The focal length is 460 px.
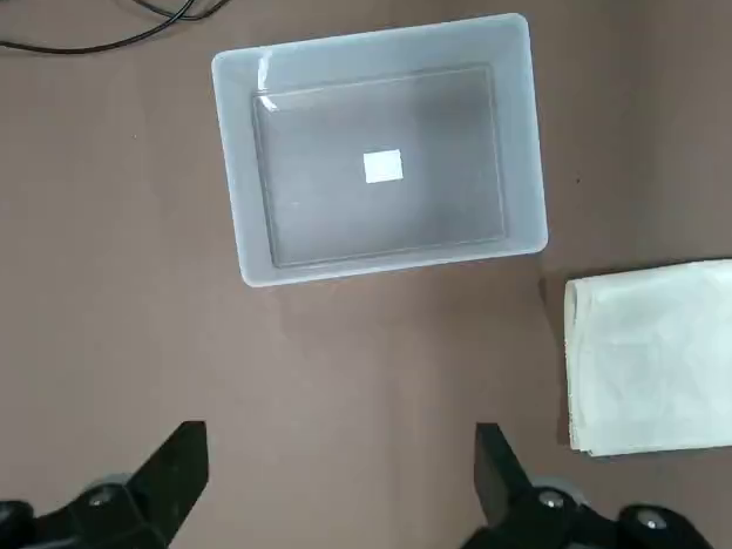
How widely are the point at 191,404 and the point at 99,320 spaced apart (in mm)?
161

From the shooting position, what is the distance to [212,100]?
566 millimetres

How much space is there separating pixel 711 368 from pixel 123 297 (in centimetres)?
75.2

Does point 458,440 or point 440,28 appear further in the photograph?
point 458,440

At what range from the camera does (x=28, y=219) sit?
578 mm

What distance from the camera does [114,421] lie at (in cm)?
59.4

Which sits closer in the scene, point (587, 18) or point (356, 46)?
point (356, 46)

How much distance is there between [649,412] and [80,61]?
0.837 meters

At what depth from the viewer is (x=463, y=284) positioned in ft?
1.893

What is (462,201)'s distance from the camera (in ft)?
1.880

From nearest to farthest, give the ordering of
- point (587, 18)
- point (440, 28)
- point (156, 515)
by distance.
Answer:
point (156, 515) < point (440, 28) < point (587, 18)

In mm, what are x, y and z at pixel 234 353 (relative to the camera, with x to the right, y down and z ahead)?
(-170, 102, 586)

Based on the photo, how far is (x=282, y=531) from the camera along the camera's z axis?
60.0cm

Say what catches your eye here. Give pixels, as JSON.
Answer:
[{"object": "clear plastic box", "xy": [237, 170]}]

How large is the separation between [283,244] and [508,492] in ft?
1.650

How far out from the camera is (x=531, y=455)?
589 mm

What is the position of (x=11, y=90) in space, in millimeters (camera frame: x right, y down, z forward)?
(-441, -228, 568)

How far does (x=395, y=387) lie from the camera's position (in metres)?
0.586
